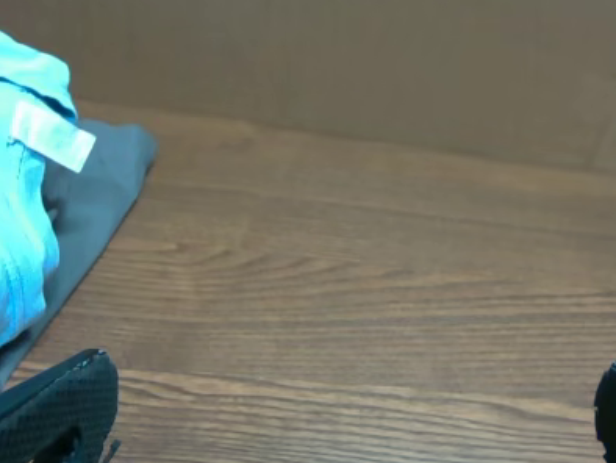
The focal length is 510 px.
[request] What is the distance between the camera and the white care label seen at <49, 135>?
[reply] approx. 30.7 cm
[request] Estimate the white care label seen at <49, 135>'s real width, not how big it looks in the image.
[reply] approx. 2.5 cm
